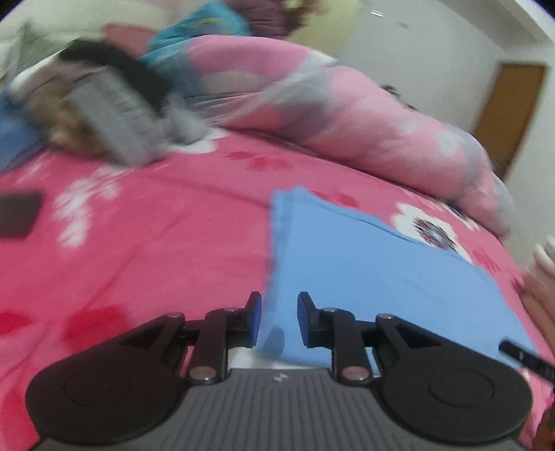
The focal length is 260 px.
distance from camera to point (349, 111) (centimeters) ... 54.7
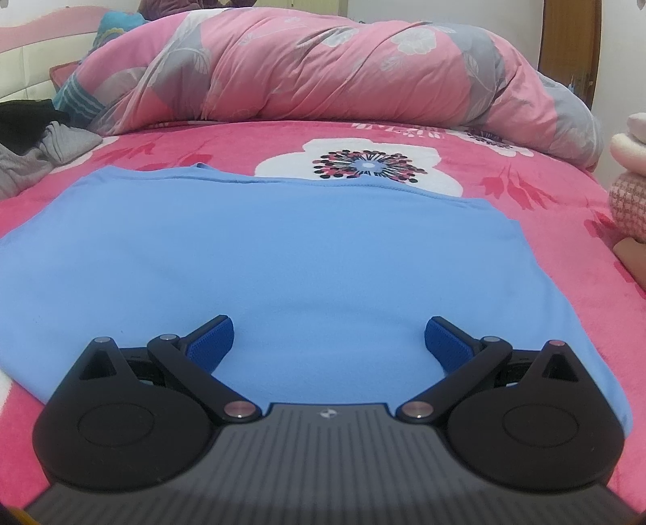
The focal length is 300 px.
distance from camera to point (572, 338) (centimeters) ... 13.3
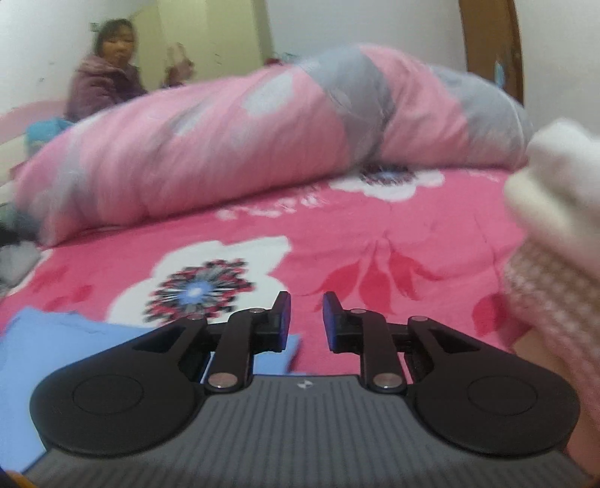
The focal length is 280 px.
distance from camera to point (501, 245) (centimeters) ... 30.4
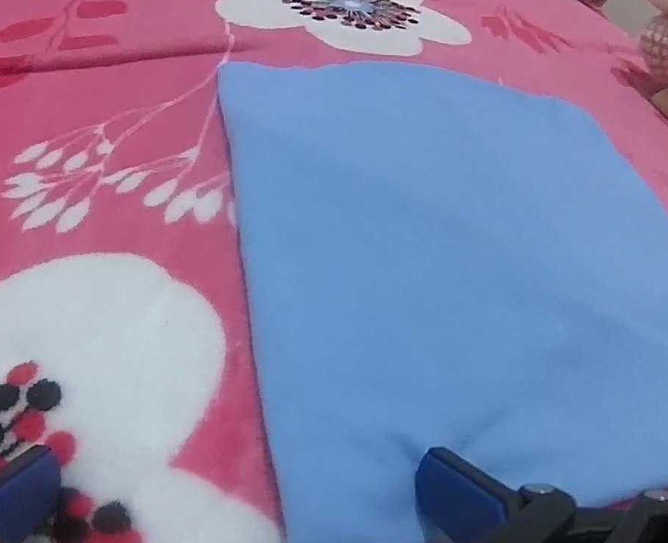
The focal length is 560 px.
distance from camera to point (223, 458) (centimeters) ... 14.2
